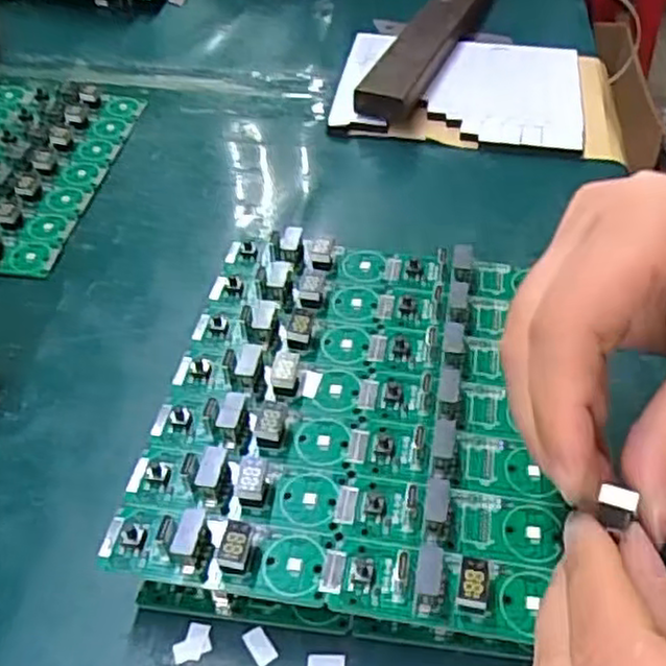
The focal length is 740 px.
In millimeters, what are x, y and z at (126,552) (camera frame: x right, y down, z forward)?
(-61, 65, 224)

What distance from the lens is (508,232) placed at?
358mm

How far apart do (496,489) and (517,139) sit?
9.27 inches

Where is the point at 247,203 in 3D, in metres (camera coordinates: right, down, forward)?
(-0.043, -0.066, 0.377)

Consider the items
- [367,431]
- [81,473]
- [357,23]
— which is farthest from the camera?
[357,23]

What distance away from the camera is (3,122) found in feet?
1.369

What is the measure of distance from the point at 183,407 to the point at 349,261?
93 mm

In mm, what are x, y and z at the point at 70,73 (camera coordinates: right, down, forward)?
(-161, -159, 460)

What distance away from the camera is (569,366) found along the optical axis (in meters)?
0.169

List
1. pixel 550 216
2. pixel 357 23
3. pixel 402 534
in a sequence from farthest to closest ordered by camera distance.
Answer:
pixel 357 23 → pixel 550 216 → pixel 402 534

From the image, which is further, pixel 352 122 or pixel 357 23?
pixel 357 23

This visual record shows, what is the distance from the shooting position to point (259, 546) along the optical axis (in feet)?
0.735

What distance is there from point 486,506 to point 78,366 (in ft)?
0.580

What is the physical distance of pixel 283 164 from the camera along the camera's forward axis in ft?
1.312

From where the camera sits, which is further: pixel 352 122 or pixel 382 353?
pixel 352 122

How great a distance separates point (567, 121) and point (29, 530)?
33.3cm

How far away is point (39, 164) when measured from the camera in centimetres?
38.6

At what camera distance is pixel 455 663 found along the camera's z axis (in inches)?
8.88

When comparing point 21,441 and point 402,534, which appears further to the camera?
point 21,441

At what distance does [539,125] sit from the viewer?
0.407m

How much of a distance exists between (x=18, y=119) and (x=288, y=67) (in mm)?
162

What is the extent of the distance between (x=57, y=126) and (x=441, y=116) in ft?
0.691

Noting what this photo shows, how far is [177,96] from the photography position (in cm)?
44.3
